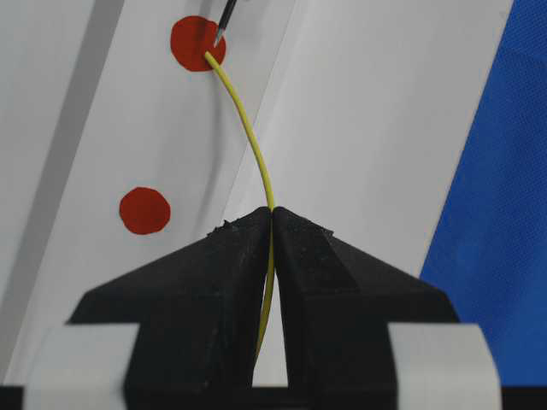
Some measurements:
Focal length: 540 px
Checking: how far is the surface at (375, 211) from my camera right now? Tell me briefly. In this image, the depth of the surface at (375, 211) is roughly 226 millimeters.
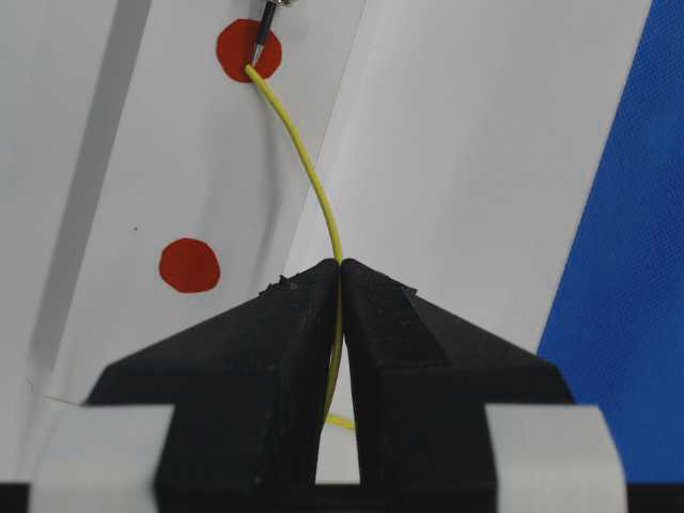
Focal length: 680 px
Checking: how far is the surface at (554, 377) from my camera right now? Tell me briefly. In this image, the depth of the surface at (554, 377) is roughly 75 millimeters.
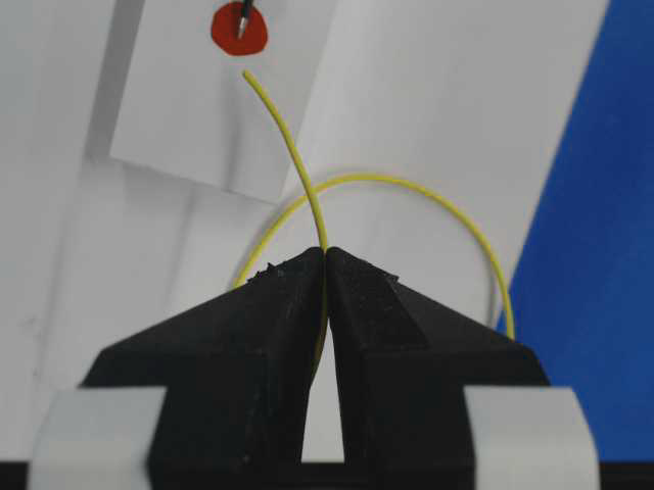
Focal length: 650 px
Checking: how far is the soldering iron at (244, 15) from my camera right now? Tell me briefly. In this image, the depth of the soldering iron at (244, 15) is roughly 184 millimeters.
